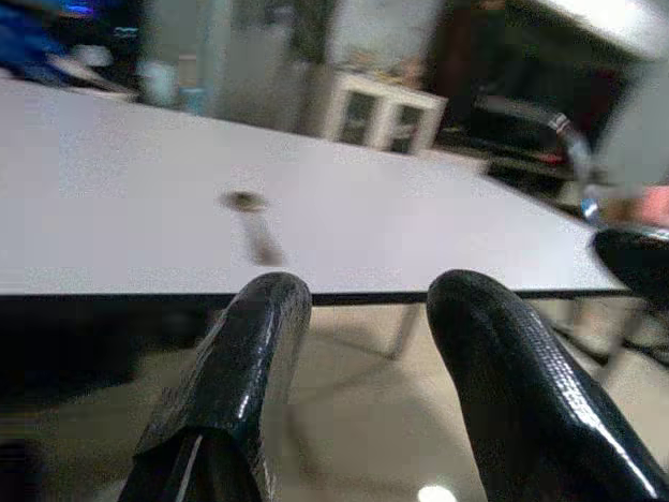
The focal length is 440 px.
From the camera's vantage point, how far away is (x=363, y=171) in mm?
759

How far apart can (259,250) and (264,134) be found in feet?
1.548

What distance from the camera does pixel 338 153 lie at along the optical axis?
2.736ft

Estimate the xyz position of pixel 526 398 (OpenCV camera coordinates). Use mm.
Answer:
(27, 21, 62)

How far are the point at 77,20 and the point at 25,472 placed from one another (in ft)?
2.738

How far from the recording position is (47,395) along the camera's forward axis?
2.845ft

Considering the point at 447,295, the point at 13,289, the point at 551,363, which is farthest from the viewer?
the point at 13,289

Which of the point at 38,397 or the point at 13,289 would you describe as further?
the point at 38,397

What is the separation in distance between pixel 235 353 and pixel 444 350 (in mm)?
50

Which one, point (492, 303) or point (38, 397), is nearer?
point (492, 303)

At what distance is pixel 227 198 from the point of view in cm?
46.1

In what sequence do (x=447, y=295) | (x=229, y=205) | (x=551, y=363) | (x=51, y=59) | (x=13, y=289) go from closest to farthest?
1. (x=551, y=363)
2. (x=447, y=295)
3. (x=13, y=289)
4. (x=229, y=205)
5. (x=51, y=59)

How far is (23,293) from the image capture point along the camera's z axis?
0.868 feet

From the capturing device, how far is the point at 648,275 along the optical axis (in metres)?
0.165

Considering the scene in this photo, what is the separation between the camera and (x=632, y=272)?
169 mm

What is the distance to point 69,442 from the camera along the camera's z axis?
811mm

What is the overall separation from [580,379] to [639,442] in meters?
0.010

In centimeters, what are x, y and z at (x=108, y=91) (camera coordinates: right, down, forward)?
(-44.8, -31.6, 86.3)

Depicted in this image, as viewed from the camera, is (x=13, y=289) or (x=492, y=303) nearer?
(x=492, y=303)

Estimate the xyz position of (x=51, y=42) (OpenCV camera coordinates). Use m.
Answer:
(-0.537, -0.396, 0.826)

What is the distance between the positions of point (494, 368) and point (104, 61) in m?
1.049

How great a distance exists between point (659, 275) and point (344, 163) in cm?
64.3

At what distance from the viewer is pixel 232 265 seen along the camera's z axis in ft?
1.153
